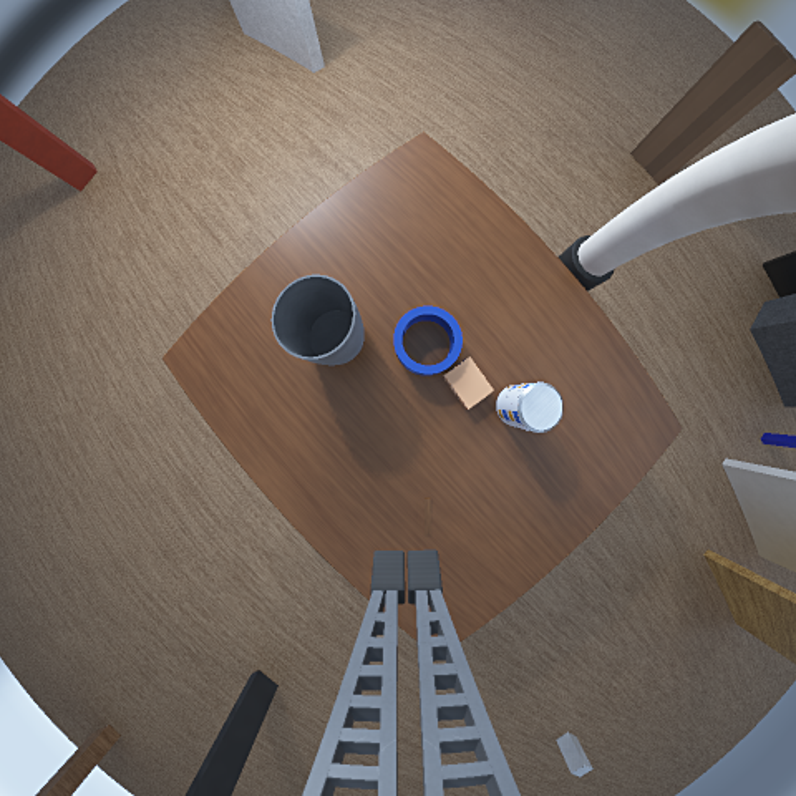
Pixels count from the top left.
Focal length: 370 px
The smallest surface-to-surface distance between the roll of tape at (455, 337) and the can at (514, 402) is 9 cm.
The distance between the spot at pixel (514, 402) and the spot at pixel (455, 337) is 13 cm.
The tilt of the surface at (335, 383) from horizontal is 0°.
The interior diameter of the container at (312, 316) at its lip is 10 cm.
